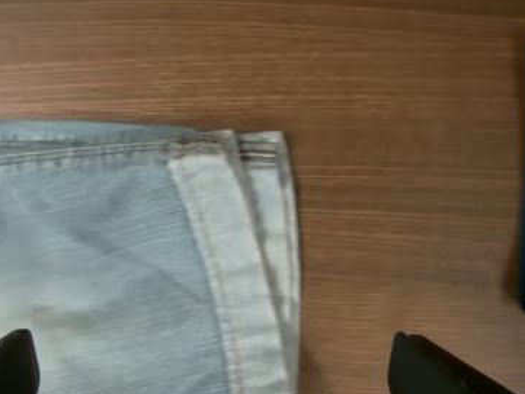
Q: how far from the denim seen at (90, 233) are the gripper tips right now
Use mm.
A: 223 millimeters
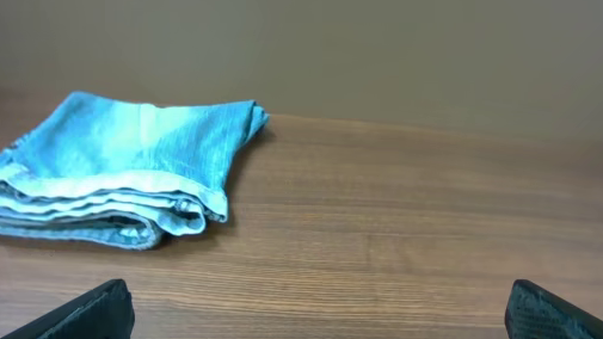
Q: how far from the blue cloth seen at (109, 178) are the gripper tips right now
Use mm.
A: 298 millimeters
